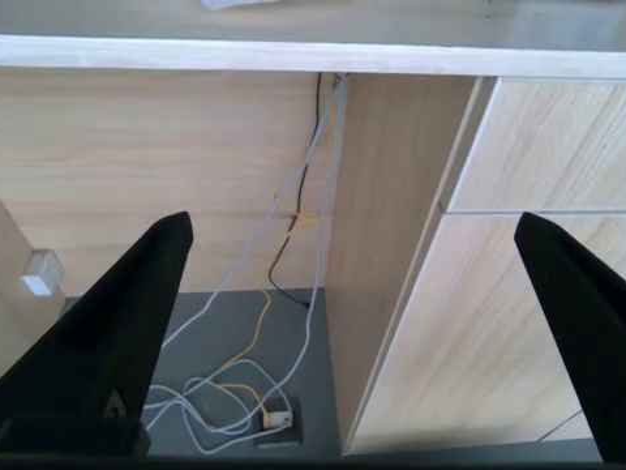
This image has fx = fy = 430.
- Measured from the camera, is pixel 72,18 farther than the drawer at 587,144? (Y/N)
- N
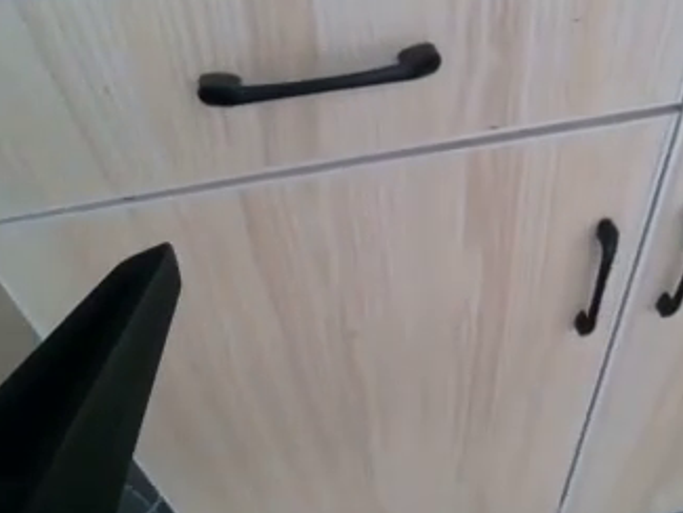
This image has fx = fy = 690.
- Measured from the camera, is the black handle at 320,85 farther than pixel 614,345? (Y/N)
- N
